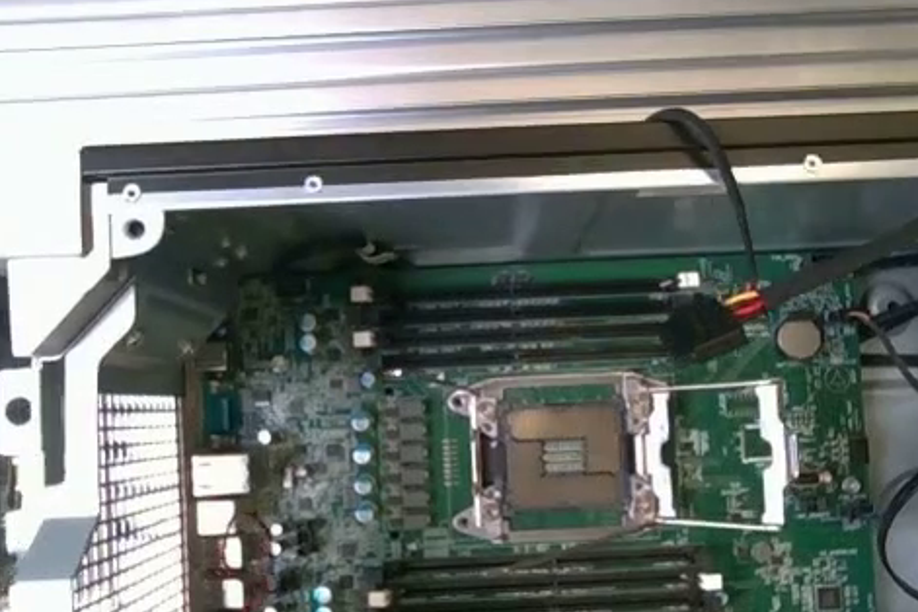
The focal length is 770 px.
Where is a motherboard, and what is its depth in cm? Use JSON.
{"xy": [497, 464], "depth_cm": 35.7}
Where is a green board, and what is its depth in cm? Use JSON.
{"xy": [342, 420], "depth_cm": 35.9}
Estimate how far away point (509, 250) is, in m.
0.35
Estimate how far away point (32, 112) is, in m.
0.39
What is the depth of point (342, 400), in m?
0.36
